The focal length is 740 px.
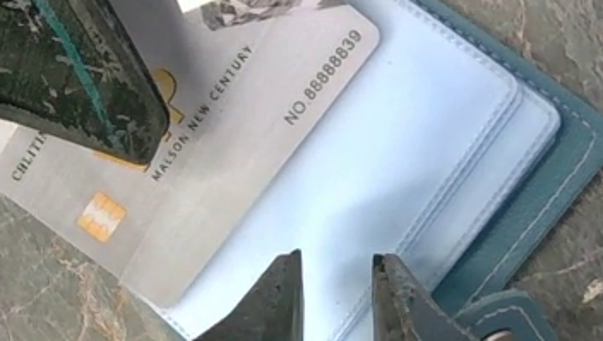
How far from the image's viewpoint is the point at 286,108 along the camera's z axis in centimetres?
16.1

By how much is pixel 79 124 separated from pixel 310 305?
0.063m

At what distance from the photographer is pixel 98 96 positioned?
14.6cm

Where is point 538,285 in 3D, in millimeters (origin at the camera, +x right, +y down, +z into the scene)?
(51, 24, 154)

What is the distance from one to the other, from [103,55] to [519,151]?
83 mm

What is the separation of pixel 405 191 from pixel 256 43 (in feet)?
0.146

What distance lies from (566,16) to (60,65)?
0.328 ft

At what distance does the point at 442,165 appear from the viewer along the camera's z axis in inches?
5.93

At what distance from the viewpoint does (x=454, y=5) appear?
15.7 cm

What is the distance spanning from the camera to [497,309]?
6.02 inches

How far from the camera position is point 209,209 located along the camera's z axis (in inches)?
6.72

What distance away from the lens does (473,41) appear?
0.148m

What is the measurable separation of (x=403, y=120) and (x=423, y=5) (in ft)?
0.078

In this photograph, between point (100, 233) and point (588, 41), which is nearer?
point (588, 41)

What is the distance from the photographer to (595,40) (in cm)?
14.6

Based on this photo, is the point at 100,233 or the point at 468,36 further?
the point at 100,233

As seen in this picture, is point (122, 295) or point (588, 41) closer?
point (588, 41)

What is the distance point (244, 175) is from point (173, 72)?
27 millimetres

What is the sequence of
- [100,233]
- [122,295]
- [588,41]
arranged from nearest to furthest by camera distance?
1. [588,41]
2. [100,233]
3. [122,295]

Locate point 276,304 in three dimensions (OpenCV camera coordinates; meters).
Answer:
(-0.004, 0.020, 0.112)

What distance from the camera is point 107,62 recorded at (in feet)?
0.468

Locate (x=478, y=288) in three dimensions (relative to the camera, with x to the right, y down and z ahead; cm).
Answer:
(3.8, 2.5, 15.4)

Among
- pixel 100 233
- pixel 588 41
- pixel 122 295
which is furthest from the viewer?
pixel 122 295
